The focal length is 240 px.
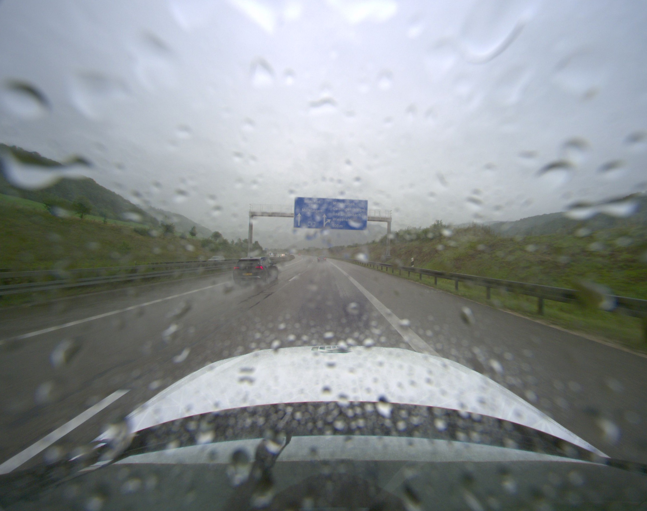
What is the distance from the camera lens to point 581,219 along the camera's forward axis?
11796 millimetres

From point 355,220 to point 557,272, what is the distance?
27.6 m

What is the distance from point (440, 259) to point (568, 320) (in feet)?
55.4

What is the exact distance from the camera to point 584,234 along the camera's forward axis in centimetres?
1127

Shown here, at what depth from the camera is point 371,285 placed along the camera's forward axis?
119 ft

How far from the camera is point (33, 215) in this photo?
119 feet

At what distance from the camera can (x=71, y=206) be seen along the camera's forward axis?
149 ft

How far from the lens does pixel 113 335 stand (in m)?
4.74

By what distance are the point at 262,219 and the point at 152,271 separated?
68.8 ft

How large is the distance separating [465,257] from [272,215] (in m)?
26.0

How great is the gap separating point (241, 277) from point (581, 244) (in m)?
15.5

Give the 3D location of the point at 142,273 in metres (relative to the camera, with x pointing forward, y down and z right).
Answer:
(13.78, 1.10, -10.55)

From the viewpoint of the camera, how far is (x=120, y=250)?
4218 cm

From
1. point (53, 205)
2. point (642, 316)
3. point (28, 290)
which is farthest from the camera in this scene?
point (53, 205)

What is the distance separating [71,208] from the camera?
4523 cm

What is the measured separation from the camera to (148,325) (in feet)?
17.6

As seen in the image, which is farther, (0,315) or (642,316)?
(0,315)

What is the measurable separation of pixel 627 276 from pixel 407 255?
24.4 meters

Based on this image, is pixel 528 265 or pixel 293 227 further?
pixel 293 227

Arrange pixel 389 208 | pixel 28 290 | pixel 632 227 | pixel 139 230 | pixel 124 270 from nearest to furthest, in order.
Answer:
pixel 28 290, pixel 632 227, pixel 124 270, pixel 389 208, pixel 139 230

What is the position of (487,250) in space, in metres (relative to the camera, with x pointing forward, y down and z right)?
(16.98, -0.25, 11.18)

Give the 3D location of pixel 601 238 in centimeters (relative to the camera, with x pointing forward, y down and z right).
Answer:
(1020, -66, 1155)

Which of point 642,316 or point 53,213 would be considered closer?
point 642,316
